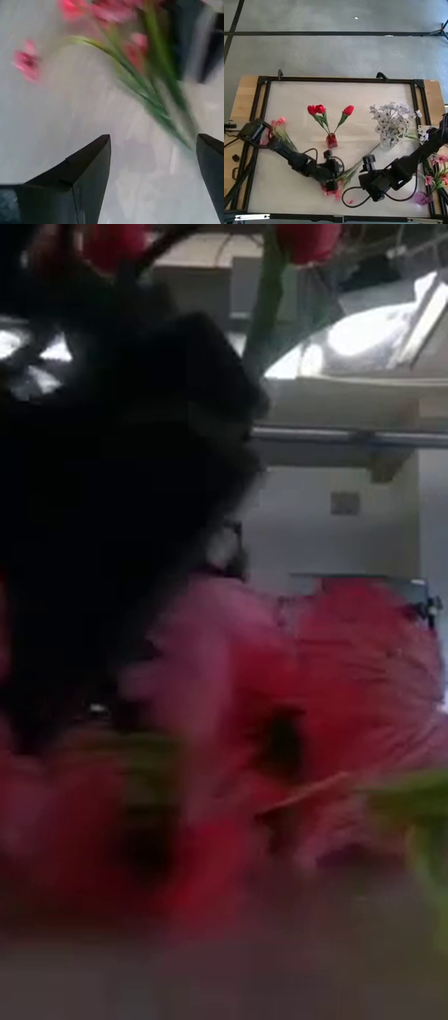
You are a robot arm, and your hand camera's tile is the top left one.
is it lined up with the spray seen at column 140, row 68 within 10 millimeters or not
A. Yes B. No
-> B
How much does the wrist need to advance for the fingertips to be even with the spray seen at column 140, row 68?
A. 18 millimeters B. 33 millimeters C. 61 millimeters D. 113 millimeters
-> D
